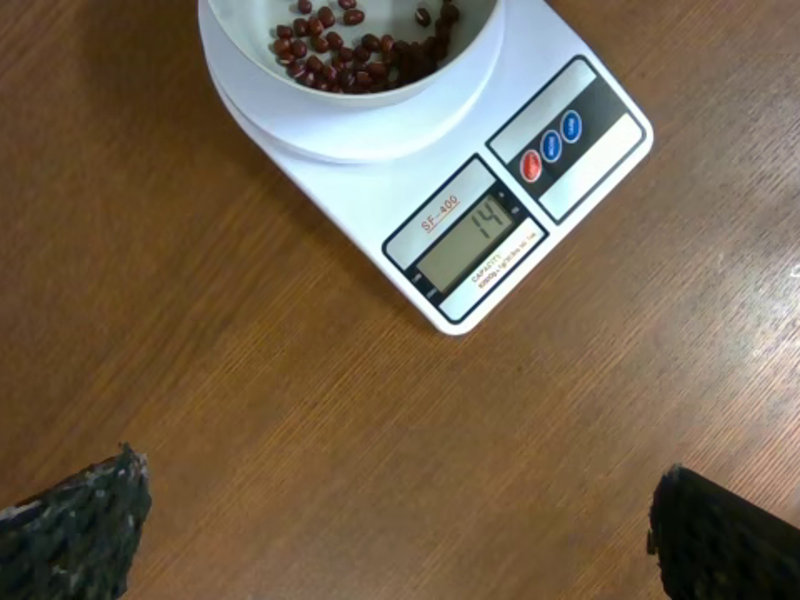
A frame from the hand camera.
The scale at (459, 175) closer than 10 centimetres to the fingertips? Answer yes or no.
No
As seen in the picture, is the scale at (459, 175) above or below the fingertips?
Above
